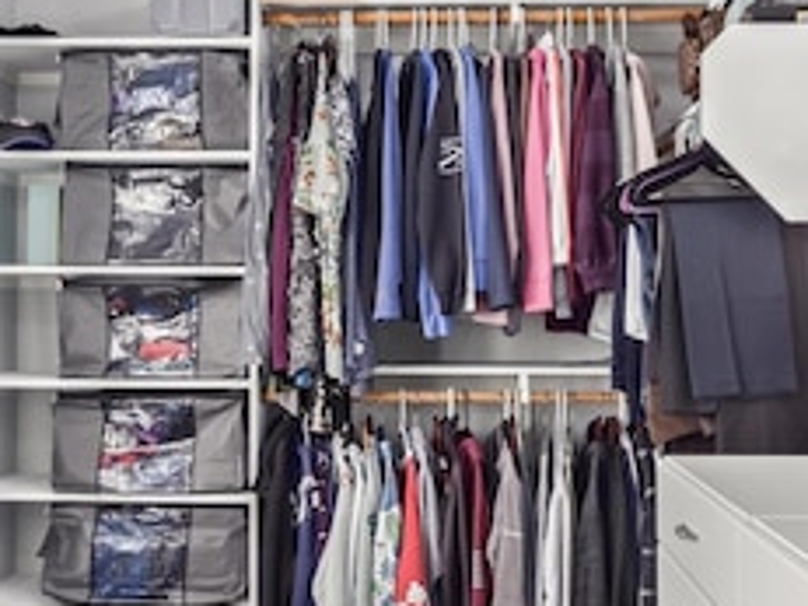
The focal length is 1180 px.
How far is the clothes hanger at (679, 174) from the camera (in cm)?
251.8
